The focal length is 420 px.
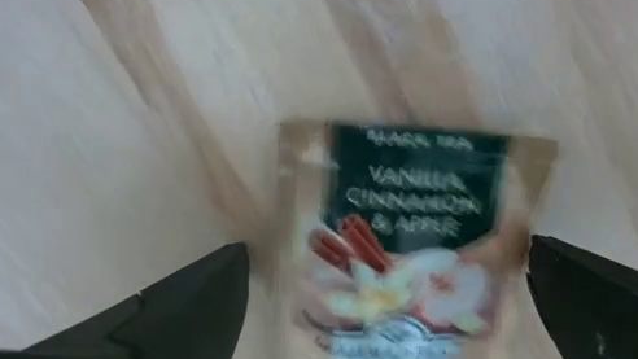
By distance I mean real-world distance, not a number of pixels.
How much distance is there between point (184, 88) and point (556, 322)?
0.10 metres

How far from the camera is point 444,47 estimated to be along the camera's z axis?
8.9 centimetres

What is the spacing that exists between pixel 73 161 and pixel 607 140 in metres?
0.12

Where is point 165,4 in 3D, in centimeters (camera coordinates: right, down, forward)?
(-3.1, -3.6, 8.8)

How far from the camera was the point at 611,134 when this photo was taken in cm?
9.4

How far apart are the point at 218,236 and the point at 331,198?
29mm

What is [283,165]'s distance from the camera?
3.77 inches

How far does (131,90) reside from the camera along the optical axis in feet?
0.30

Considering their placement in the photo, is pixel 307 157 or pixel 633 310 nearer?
pixel 633 310

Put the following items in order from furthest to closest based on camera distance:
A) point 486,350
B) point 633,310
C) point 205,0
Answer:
1. point 486,350
2. point 205,0
3. point 633,310

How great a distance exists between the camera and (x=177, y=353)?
0.236ft

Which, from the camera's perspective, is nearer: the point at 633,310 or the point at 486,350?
the point at 633,310

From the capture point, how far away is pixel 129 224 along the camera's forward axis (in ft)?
0.33

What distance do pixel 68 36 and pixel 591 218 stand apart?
0.13 meters

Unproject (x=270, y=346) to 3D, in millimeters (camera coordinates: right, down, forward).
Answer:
(-12, 43, 110)

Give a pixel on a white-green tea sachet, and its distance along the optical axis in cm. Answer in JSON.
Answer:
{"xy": [407, 250], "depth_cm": 9.8}

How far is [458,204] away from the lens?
9.6cm

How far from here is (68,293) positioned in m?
0.10
